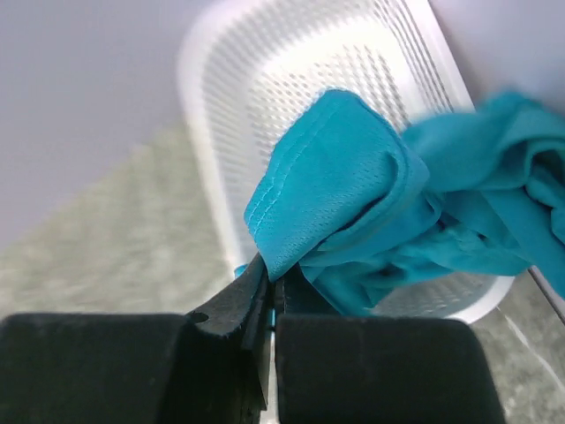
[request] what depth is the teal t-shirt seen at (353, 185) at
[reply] 0.104 m
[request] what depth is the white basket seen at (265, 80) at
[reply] 0.415 m
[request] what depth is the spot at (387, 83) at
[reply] 0.381 m
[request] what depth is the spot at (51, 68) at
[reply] 0.317 m
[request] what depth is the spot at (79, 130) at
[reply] 0.406 m
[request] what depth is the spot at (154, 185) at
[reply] 0.468 m
